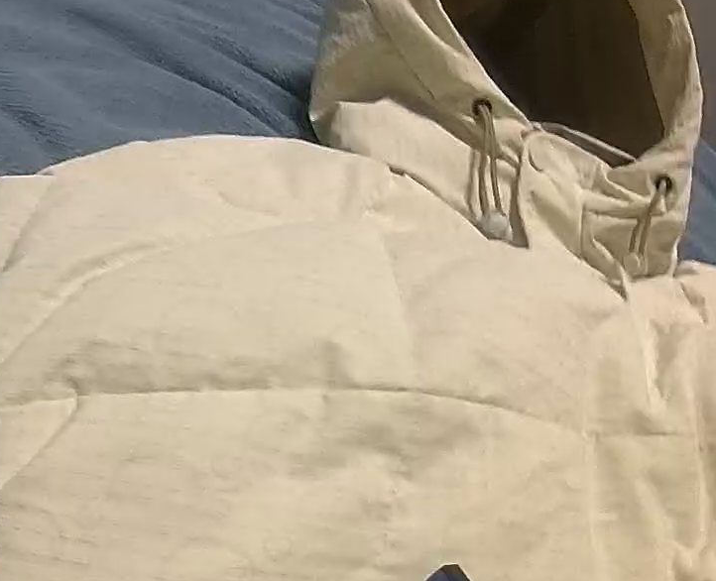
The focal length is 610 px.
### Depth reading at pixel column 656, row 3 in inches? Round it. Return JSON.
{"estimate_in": 14}

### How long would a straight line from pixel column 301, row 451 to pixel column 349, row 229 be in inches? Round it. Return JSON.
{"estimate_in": 4}

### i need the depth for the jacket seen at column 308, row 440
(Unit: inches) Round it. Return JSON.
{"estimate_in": 6}

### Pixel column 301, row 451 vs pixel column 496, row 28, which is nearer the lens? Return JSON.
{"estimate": "pixel column 301, row 451"}

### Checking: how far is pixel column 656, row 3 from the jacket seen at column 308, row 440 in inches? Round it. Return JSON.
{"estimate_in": 15}

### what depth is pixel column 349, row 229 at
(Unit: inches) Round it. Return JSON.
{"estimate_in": 9}

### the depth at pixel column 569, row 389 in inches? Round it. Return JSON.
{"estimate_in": 8}

